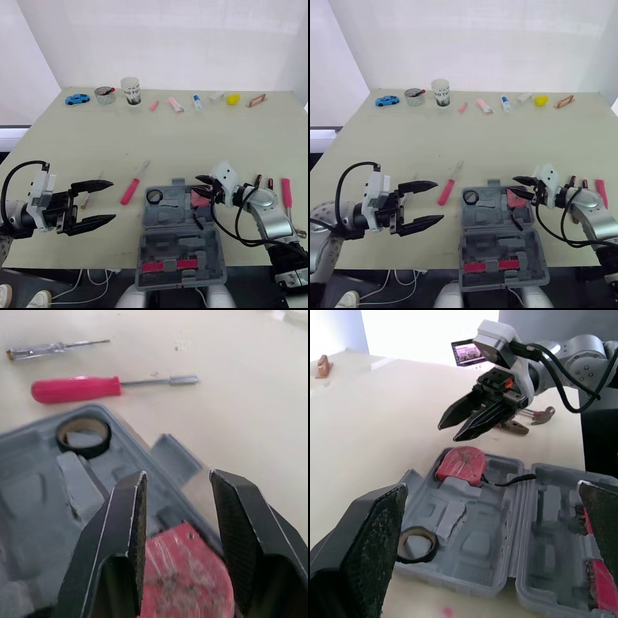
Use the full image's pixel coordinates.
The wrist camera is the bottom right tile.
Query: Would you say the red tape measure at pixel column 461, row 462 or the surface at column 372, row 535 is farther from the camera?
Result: red tape measure at pixel column 461, row 462
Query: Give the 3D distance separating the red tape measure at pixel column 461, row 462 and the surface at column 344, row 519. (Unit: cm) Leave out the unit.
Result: 27.0
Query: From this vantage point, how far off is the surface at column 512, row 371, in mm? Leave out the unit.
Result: 295
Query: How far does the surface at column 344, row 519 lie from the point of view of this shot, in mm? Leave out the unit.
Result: 69
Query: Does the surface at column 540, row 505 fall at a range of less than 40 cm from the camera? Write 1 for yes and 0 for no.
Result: 1
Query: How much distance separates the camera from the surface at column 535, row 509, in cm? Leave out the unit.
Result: 27.4
